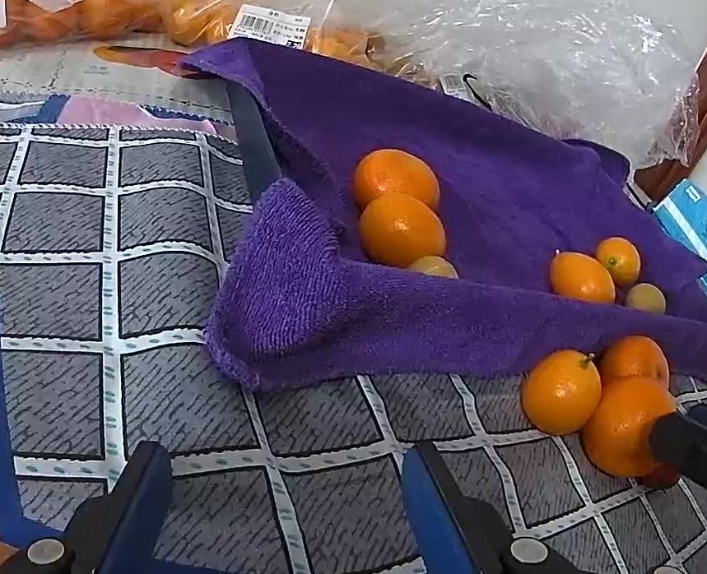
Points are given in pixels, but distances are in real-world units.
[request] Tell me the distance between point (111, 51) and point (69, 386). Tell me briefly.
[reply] Approximately 256 mm.
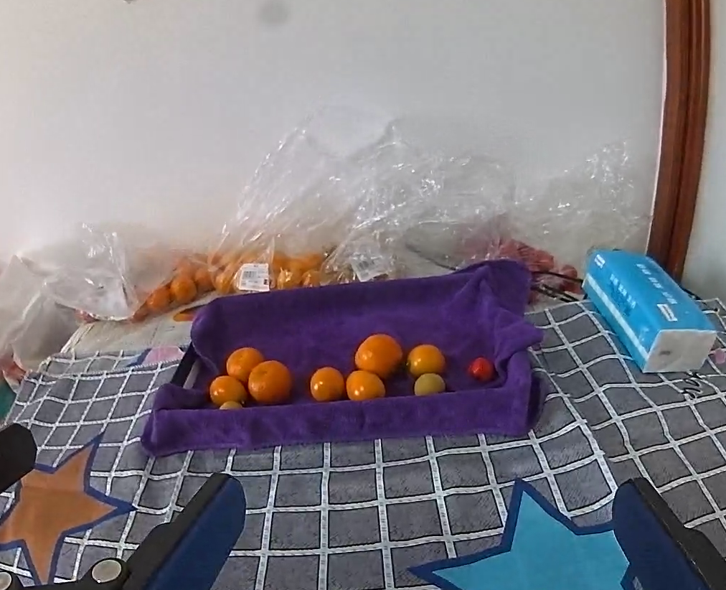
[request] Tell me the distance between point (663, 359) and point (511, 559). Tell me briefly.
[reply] Approximately 255 mm.
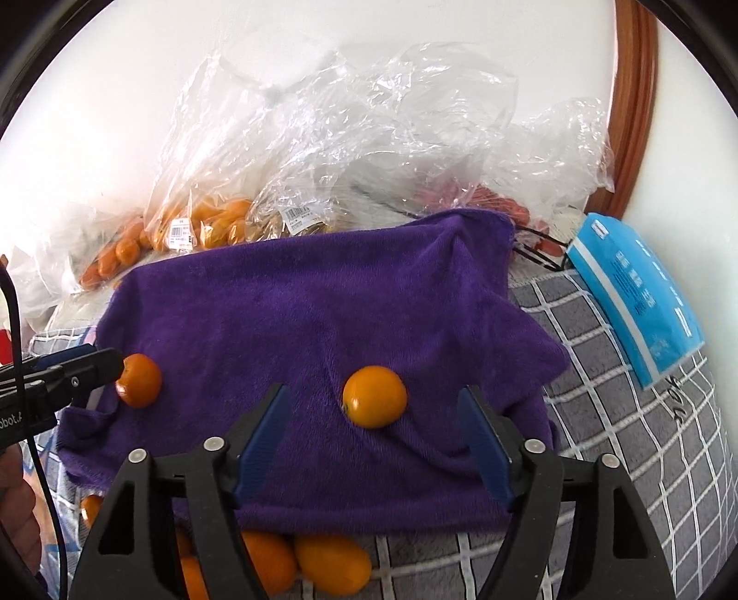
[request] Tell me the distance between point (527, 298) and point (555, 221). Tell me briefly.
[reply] Approximately 166 mm.
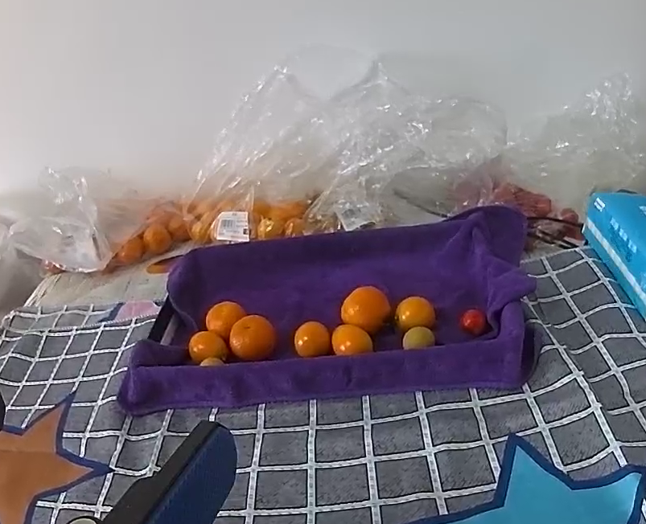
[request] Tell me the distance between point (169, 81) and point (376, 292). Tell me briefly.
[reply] Approximately 446 mm.
